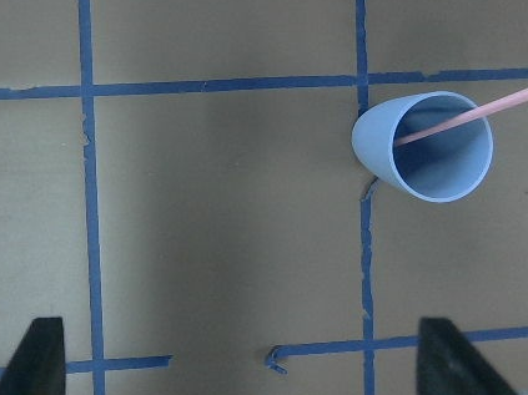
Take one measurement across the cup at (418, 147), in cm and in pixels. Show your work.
Actual span ≈ 11.1 cm
Edge pixels: (352, 147), (493, 147)
Apparent span = 493 - 352 = 141 px
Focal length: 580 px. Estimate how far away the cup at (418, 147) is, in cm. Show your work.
Depth = focal length * actual span / apparent span = 580 * 11.1 / 141 = 45.7 cm
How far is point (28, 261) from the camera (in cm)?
49.1
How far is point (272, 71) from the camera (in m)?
0.502
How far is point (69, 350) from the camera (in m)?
0.497
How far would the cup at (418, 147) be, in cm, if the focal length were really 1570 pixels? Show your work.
Depth = focal length * actual span / apparent span = 1570 * 11.1 / 141 = 123.6 cm
